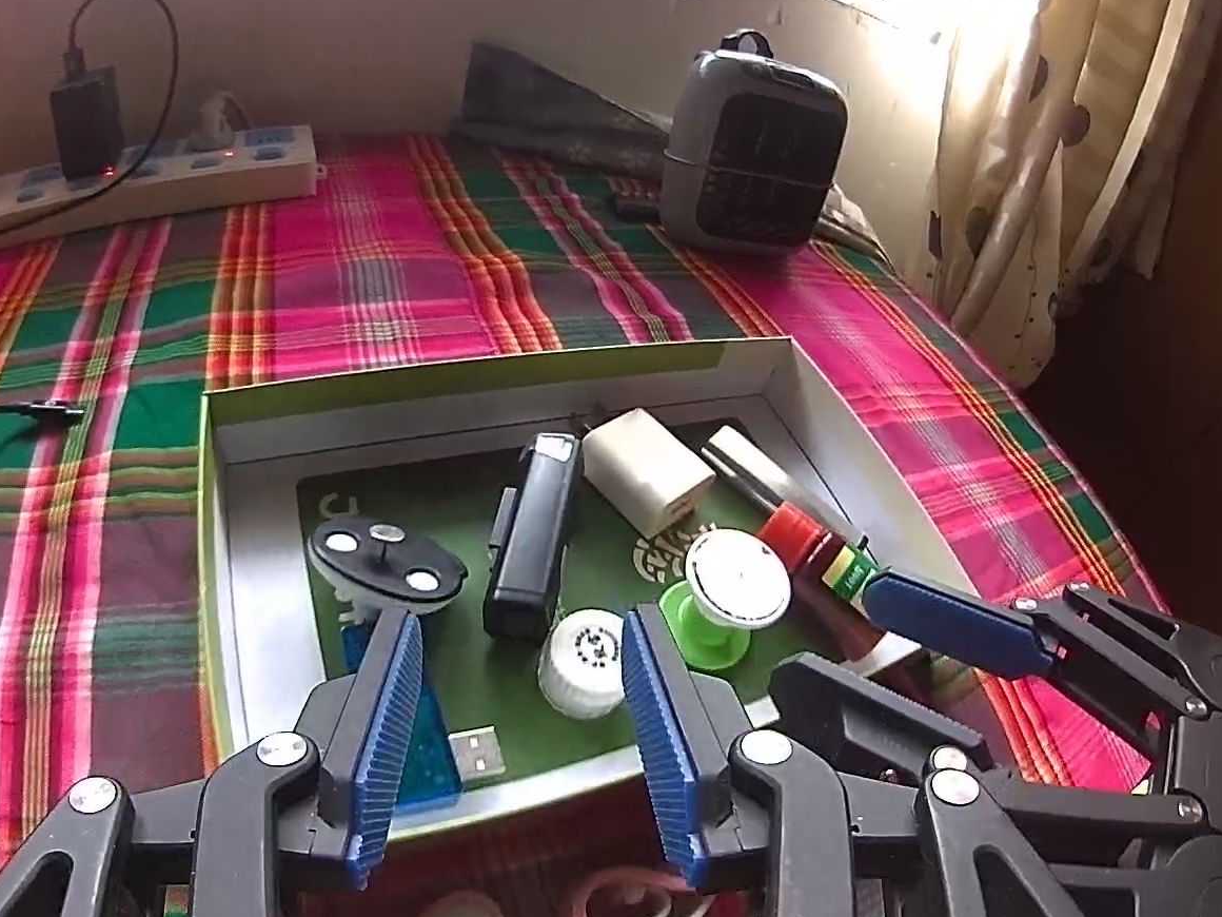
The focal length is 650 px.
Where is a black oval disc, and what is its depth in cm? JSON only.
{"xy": [387, 559], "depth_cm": 18.2}
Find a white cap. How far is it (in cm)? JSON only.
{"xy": [587, 664], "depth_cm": 17.0}
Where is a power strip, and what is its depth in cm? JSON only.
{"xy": [139, 184], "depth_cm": 32.4}
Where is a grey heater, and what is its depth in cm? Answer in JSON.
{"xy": [755, 163], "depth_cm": 34.9}
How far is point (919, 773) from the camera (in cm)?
10.0
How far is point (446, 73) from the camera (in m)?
0.439
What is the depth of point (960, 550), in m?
0.248
